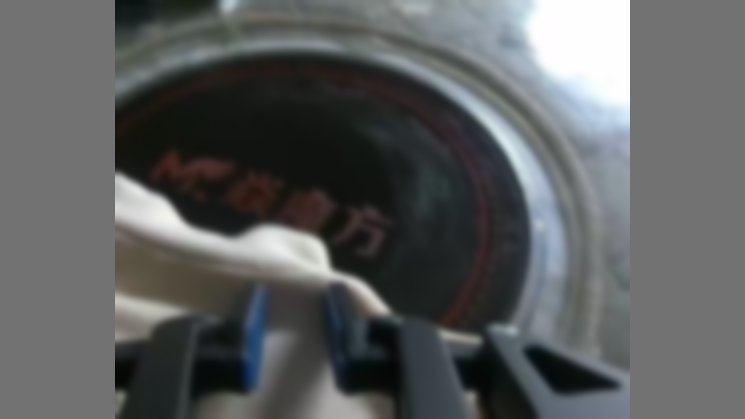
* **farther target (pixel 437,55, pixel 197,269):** Pixel 437,55
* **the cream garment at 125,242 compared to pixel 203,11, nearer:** The cream garment at 125,242
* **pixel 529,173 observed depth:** 24cm
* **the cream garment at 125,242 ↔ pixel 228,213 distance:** 6cm
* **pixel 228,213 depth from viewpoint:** 22cm
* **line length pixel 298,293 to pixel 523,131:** 16cm
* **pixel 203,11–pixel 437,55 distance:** 17cm
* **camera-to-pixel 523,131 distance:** 26cm
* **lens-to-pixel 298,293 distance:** 16cm
